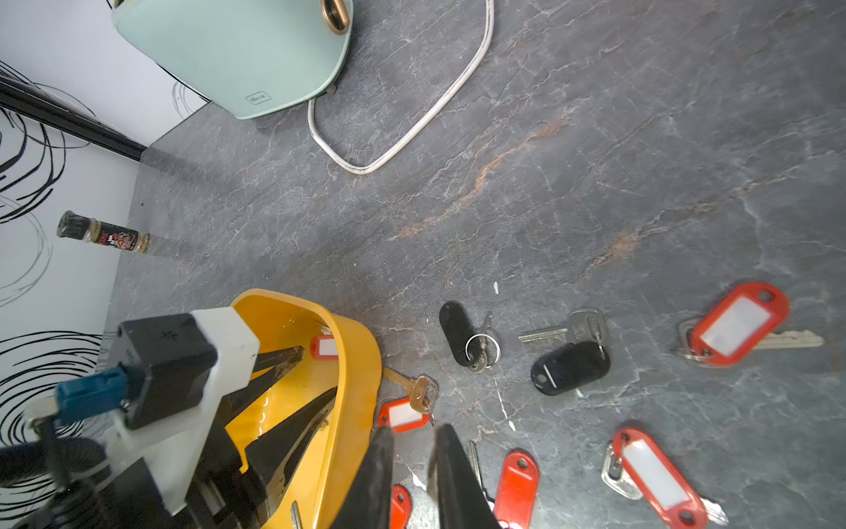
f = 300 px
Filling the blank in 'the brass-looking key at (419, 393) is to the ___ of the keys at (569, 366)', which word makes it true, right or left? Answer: left
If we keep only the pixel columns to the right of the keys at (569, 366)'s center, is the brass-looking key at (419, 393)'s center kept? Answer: no
